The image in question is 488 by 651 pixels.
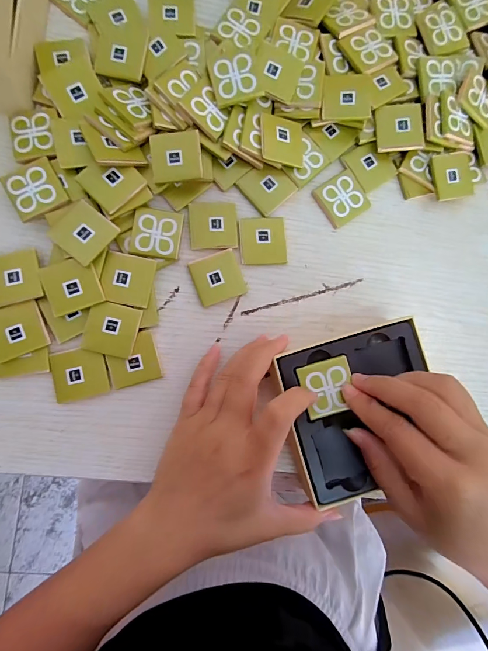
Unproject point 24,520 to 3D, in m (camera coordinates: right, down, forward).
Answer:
(-0.580, 0.514, 0.870)

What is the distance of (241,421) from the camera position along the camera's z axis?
20.6cm

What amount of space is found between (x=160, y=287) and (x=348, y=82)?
21.6 centimetres

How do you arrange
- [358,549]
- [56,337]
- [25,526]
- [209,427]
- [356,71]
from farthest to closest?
[25,526] → [358,549] → [356,71] → [56,337] → [209,427]

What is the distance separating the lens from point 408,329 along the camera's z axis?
233 millimetres

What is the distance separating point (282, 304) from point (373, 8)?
10.17 inches

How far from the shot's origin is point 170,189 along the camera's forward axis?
0.832ft

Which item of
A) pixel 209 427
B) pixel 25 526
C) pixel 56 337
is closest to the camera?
pixel 209 427

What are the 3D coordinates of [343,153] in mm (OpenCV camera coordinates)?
(82, -141, 270)

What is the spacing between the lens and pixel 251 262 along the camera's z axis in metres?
0.26

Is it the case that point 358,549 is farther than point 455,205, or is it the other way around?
point 358,549

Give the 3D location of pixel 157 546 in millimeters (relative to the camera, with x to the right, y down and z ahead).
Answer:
(-52, 132, 197)

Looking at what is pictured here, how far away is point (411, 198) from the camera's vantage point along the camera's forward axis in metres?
0.27

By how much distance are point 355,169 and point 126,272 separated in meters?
0.20

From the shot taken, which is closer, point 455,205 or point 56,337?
point 56,337

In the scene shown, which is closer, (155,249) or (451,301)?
(155,249)

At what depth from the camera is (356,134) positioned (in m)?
0.27

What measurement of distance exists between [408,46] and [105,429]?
38.5cm

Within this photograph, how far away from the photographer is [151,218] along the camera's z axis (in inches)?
9.59

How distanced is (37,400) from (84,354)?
0.04 m

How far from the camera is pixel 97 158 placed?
224 mm

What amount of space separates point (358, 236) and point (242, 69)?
0.15m

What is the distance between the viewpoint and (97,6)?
0.839 feet
